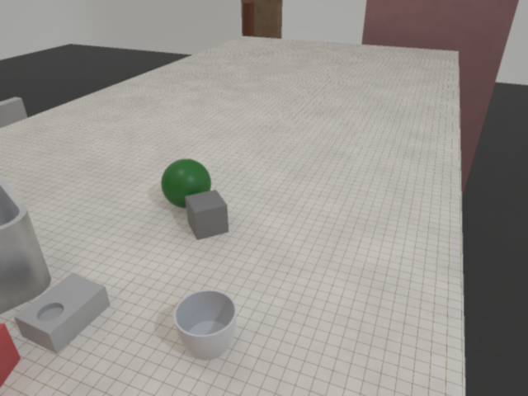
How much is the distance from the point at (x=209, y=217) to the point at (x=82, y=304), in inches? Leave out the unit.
7
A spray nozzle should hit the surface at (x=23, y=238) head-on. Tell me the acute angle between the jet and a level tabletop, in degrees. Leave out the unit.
0
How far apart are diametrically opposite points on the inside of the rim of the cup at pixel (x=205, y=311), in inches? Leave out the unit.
2
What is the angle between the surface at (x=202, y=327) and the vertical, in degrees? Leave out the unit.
90
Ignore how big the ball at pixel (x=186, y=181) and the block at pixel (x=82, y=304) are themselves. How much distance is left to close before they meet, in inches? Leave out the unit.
6
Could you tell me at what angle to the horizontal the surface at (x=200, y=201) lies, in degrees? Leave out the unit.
0
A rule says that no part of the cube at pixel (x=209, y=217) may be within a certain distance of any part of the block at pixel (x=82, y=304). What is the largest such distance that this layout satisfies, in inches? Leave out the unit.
5
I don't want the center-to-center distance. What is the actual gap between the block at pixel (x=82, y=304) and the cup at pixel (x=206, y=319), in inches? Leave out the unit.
3
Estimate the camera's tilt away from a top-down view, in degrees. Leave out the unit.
59
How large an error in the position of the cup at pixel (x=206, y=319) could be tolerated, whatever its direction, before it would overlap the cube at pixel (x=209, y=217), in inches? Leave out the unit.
5
